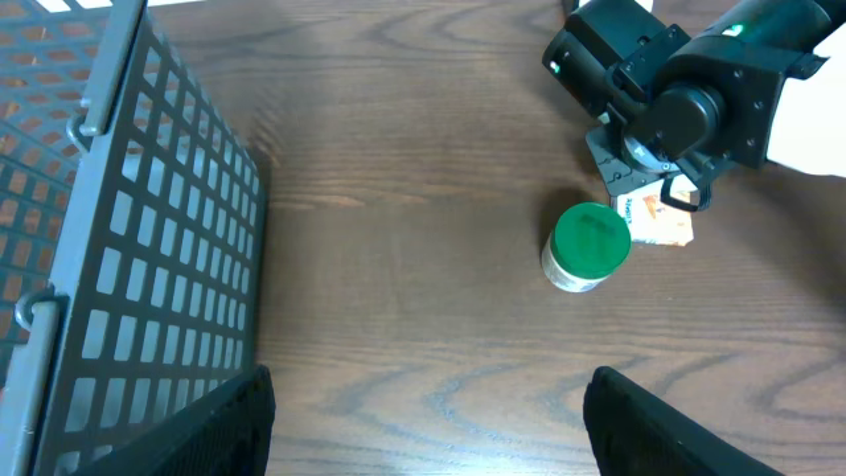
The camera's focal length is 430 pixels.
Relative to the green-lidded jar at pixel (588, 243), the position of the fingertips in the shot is lower.
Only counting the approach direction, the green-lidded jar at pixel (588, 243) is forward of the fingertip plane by 10 inches.
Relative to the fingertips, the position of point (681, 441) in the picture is lower.
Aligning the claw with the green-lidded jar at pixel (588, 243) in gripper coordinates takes 6 inches right and 4 inches down.
